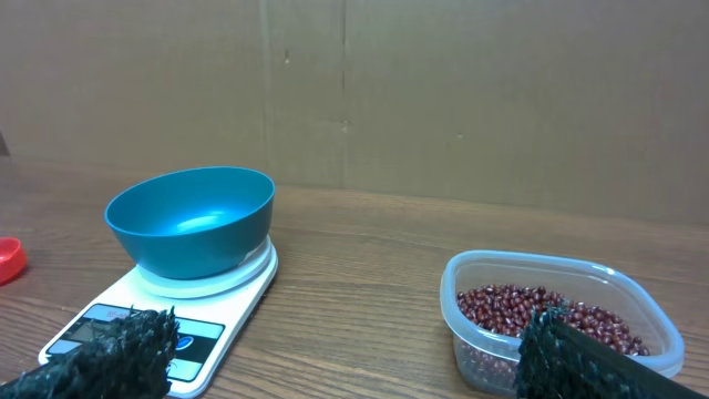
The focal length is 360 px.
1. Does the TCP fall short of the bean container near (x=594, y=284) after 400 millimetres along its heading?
no
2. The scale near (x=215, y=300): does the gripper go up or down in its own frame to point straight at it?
down
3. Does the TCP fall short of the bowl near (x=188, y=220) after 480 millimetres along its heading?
no
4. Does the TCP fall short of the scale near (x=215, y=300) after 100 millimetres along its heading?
yes
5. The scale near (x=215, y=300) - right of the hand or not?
no
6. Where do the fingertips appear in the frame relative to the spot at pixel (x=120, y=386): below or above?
above
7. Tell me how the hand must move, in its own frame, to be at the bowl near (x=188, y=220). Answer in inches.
8 inches to the left; 5 inches down; 12 inches forward
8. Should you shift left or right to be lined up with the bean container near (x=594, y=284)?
right
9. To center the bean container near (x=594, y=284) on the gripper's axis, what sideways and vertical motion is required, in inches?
8 inches to the right; 5 inches down
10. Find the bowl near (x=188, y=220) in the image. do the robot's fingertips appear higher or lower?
lower
